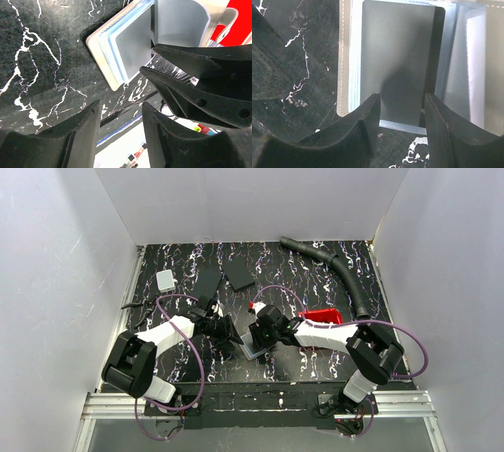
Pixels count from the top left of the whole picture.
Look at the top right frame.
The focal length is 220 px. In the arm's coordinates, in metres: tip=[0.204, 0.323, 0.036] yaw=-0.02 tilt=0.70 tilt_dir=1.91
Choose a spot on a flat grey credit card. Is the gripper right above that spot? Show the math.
Flat grey credit card: pixel (395, 52)
Where the gripper would land: (406, 93)
Gap right in the image ≈ -0.008 m
Gap up in the image ≈ 0.030 m
Image right, in the arm's axes = (cos(yaw), sin(yaw)) = (cos(-0.02), sin(-0.02)) = (1.000, -0.020)
Image up, in the arm's axes = (-sin(yaw), cos(yaw)) = (0.020, 1.000)
Move = gap right · image right + gap up · image up = -0.008 · (1.000, -0.020) + 0.030 · (0.020, 1.000) = (-0.007, 0.030) m
Goal = tip + move = (0.204, 0.323) + (-0.007, 0.030) = (0.197, 0.353) m
Distance to move = √((-0.007)² + 0.030²) = 0.031 m
Lined up (within 0.02 m)? 0.031 ≥ 0.02, so no
